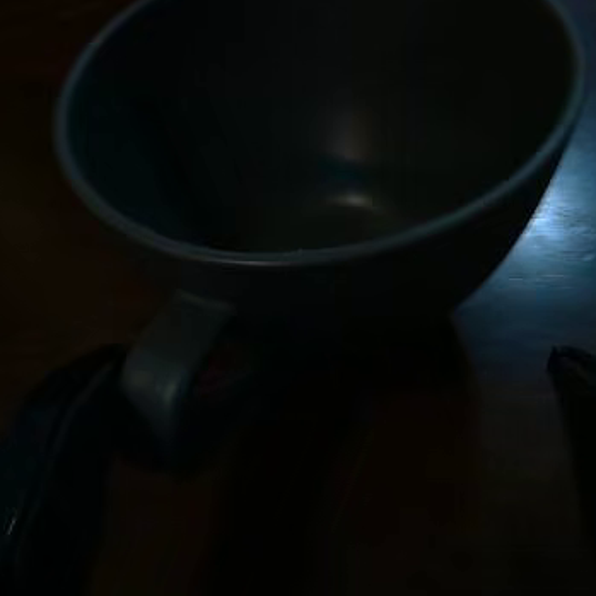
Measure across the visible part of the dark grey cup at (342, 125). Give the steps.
True size ≈ 8.4 cm
Edges: (55, 132), (575, 120)
Size in the image = √((575 − 55)² + (132 − 120)²) = 520 px
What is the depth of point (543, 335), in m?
0.155
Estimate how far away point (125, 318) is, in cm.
18.0
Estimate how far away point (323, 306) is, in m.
0.103
